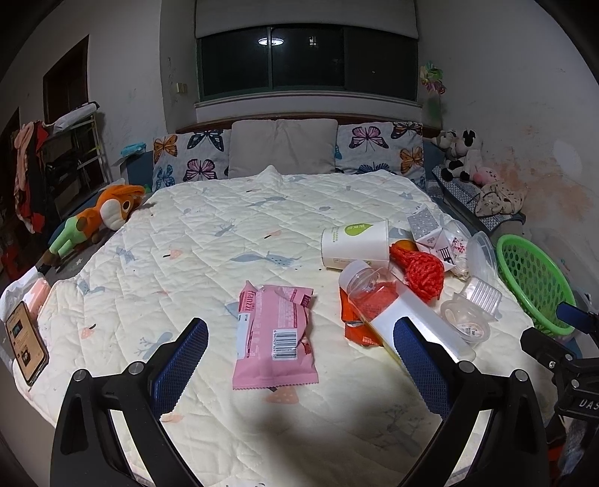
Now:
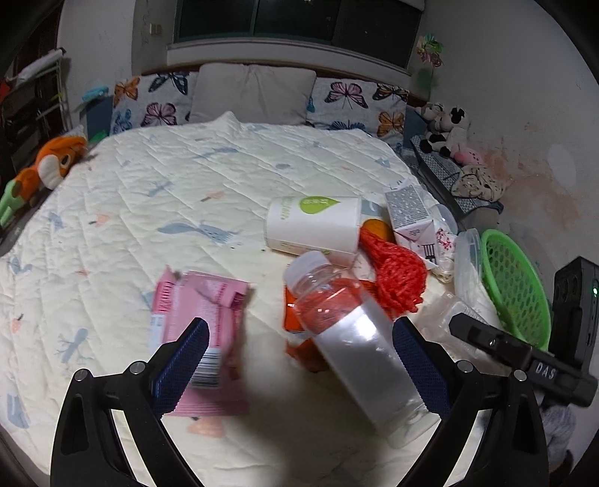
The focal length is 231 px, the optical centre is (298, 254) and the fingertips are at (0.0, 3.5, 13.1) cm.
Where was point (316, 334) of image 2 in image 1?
[369, 320]
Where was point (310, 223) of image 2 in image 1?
[354, 242]
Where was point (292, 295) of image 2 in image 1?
[346, 293]
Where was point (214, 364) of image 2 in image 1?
[293, 340]
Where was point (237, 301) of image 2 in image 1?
[305, 301]
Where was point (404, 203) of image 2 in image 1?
[421, 221]
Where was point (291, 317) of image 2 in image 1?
[346, 311]
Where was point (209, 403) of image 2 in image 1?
[287, 374]
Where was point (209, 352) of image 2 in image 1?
[288, 332]
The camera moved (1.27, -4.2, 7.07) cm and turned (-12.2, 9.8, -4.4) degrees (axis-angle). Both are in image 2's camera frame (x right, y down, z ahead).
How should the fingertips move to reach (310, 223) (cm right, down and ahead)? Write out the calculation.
Same point in image 1: (354, 242)
Lens distortion: small
With the camera's turn undone = (354, 242) rotated by (12.2, -9.8, 4.4) degrees = (317, 195)
Parallax in y = 195 − 223 = -28 px
Pixels from centre = 195 − 254 = -59 px
Depth = (focal length × move down − pixels from centre × move ahead) / parallax = (231 × (-4.2) − (-59) × 7.07) / (-28) = (-970.2 − (-417.13)) / (-28) = -553.07 / (-28) = 19.8 cm
Right of the camera = (x − centre x) × depth / focal length = (310 − 298) × 19.8 / 231 = 1.0 cm
Down from the camera = (y − centre y) × depth / focal length = (223 − 254) × 19.8 / 231 = -2.7 cm
Offset = (right, down, depth) − fingertips = (1.0, -2.7, 19.8) − (0.0, 3.5, 13.1) = (1.0, -6.2, 6.7) cm
Would the fingertips close on that exact spot? no
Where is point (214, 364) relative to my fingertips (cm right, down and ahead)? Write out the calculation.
Same point in image 1: (293, 340)
Lens distortion: too large to triangulate
Depth by eye ≈ 13.5 cm
Right of the camera ≈ -5.7 cm
Down from the camera ≈ 7.3 cm
Offset = (right, down, depth) − fingertips = (-5.7, 7.3, 13.5) − (0.0, 3.5, 13.1) = (-5.7, 3.8, 0.4) cm
Would the fingertips close on that exact spot? no
